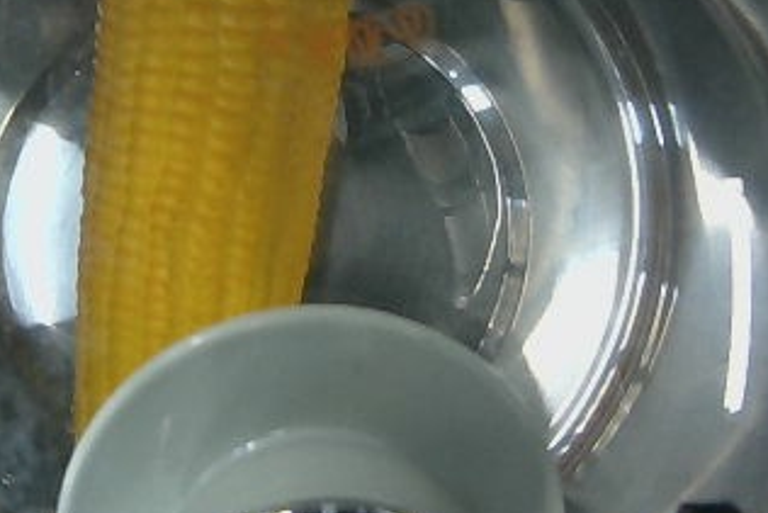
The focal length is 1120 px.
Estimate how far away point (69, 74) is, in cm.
26.2
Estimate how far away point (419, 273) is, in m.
0.286
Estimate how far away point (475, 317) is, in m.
0.286
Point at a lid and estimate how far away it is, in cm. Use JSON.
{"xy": [674, 144], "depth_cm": 24.5}
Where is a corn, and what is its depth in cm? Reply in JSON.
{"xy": [219, 47], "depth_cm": 21.1}
